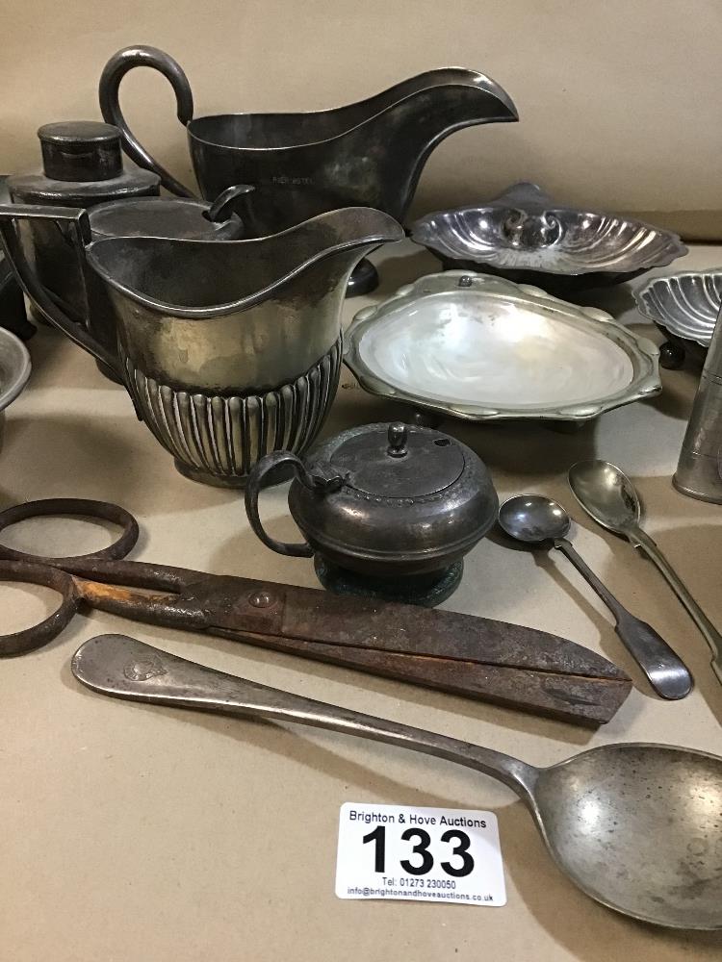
farther of the large gravy boat located at <314, 141> and the round lidded silver pot: The large gravy boat
depth to the small silver bowl located at <546, 242>: 66.6 cm
farther from lens, the surface at <667, 206> or the silver tea canister located at <74, 186>: The surface at <667, 206>
the surface at <425, 26> vs the oval silver serving dish located at <497, 351> nearer: The oval silver serving dish located at <497, 351>
the surface at <373, 627> depth from viewpoint: 42.7 cm
the surface at <712, 228> observed depth: 75.2 cm
range the silver tea canister located at <74, 186> to the oval silver serving dish located at <497, 351>: 19.7 cm
distance between the small silver bowl located at <546, 242> and the large gravy boat located at <314, 141>: 13.1 cm
